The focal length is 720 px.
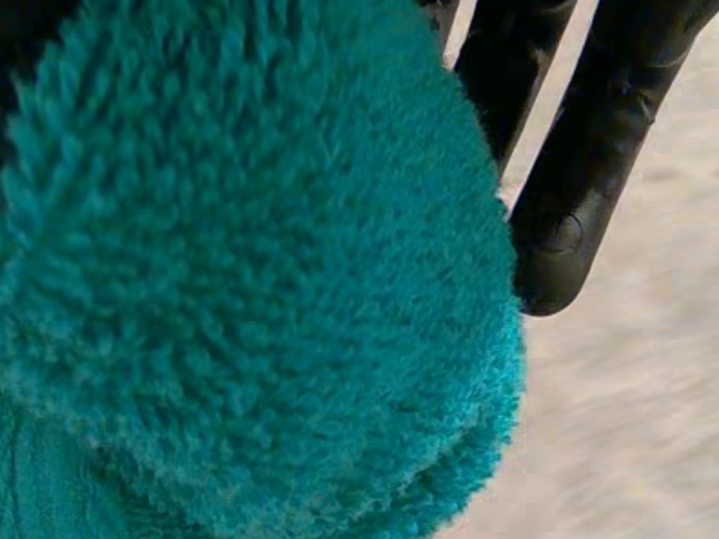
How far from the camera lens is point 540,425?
0.45m

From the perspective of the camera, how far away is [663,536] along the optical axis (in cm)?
42.6

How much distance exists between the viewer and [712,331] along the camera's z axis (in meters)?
0.44

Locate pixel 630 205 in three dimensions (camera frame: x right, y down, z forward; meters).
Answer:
(0.171, -0.040, 0.464)

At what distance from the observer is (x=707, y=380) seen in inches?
17.28

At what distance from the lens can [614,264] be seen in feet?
1.50

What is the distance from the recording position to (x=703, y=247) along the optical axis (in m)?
0.45

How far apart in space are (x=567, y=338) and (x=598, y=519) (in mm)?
110

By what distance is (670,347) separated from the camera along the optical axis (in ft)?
1.46

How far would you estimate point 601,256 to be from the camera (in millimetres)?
460

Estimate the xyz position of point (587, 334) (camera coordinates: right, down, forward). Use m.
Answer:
(0.141, 0.041, 0.453)

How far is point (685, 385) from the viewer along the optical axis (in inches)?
17.32

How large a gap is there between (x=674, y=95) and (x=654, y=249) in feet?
0.33

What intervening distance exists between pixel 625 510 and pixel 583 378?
3.21 inches

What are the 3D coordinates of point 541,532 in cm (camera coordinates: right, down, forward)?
(11.1, 16.0, 43.6)
